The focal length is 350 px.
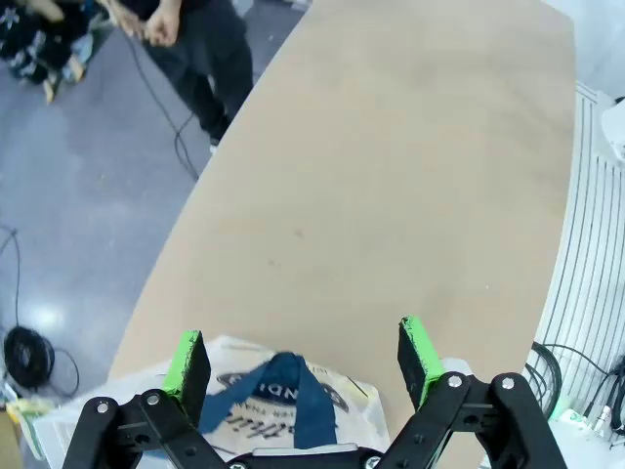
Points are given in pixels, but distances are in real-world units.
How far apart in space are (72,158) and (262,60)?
3.971ft

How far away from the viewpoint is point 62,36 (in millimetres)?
1559

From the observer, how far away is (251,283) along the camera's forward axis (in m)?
0.514

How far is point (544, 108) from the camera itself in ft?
1.806

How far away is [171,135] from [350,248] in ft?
4.815

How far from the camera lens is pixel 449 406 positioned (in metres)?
0.083

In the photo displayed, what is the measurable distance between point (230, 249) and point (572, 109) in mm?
715

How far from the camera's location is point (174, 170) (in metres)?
1.595

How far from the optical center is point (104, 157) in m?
1.642

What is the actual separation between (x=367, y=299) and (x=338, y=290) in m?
0.044

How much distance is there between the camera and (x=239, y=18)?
94.9 centimetres

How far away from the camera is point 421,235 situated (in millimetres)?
514

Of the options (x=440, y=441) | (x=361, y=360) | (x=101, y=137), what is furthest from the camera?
(x=101, y=137)

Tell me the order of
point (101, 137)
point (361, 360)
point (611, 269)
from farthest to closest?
point (101, 137)
point (611, 269)
point (361, 360)

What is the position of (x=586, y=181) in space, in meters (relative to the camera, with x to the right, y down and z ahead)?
(0.650, -0.136, 0.649)

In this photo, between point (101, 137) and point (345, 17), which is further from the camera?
point (101, 137)

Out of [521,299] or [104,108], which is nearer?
[521,299]

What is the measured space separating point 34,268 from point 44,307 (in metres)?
0.237

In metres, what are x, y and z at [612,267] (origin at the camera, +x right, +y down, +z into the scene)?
(0.692, 0.065, 0.598)

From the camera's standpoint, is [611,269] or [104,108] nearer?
[611,269]

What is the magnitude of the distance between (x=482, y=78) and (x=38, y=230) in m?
2.124

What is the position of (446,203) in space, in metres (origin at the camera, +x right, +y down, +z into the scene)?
(0.211, -0.055, 0.523)

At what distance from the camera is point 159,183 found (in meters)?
1.583
